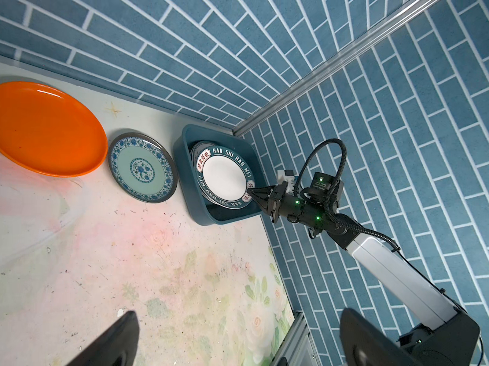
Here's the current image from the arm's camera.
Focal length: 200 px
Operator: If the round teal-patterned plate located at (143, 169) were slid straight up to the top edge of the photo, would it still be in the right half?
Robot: No
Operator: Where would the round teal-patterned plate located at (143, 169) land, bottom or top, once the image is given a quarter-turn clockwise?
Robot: Top
